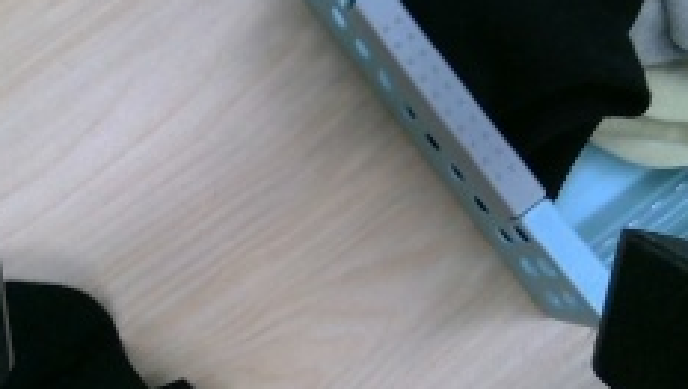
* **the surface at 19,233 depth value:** 24.7 centimeters.
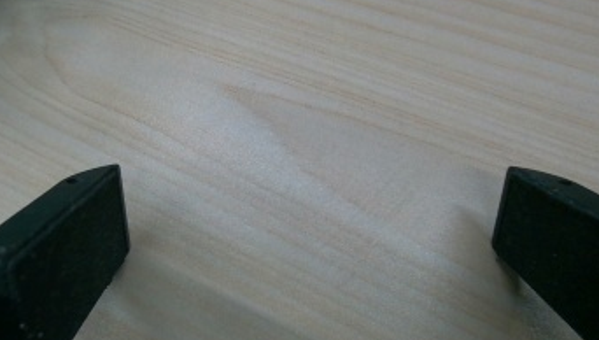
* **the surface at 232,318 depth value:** 12.1 centimeters.
